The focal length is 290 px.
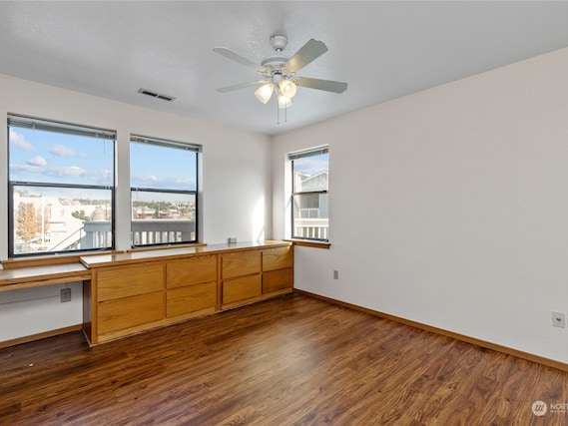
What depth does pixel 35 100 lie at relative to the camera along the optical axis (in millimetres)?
2913

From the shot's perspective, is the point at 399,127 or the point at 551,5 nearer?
the point at 551,5

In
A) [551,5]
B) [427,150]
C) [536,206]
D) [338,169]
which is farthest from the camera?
[338,169]

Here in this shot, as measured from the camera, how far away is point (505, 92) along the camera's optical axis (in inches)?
101

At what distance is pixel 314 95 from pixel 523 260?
2.54 meters

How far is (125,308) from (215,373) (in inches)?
50.0

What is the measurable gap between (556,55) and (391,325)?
2885mm

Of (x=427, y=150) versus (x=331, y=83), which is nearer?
(x=331, y=83)

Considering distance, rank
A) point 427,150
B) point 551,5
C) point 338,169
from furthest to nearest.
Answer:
point 338,169 → point 427,150 → point 551,5

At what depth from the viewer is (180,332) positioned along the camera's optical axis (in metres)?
3.04

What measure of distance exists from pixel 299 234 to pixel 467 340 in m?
2.62

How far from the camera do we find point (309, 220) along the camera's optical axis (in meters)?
4.54

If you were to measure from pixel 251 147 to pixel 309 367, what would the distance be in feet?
11.3

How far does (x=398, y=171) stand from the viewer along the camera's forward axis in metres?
3.33

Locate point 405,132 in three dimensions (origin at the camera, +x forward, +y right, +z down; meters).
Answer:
(3.26, 1.38, -0.92)

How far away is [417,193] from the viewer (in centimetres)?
317

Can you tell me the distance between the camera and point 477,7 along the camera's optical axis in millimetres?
1822

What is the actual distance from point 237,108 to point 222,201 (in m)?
1.41

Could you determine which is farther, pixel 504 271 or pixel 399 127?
pixel 399 127

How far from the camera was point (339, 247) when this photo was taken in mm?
3939

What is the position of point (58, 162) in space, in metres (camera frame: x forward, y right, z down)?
(3.12, -2.42, -0.55)

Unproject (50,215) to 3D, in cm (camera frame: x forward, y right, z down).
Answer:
(307, -247, 3)

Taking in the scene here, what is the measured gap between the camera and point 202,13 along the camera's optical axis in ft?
6.20
